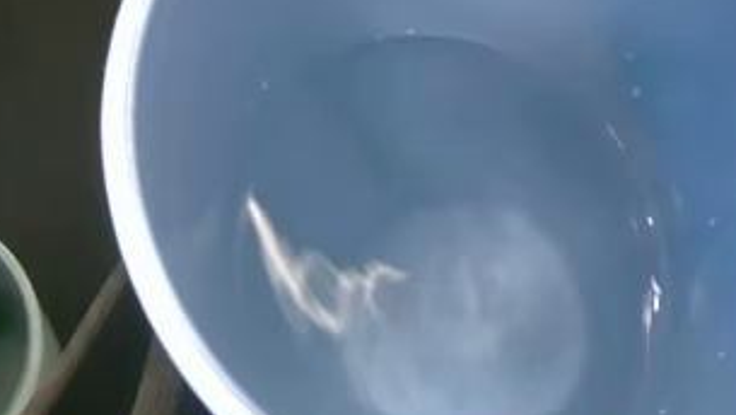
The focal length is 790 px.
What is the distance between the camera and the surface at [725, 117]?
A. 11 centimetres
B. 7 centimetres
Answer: A.
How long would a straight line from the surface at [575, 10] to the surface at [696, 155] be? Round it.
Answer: 3 centimetres
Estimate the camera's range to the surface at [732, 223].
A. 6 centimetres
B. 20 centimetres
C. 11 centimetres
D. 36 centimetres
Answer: C.
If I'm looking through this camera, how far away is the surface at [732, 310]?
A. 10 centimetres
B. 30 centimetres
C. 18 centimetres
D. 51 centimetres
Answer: A.
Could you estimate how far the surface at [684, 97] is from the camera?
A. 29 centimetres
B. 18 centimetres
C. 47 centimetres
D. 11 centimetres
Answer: D.
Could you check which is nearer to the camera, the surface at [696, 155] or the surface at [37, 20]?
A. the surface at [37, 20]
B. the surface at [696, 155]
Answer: B.
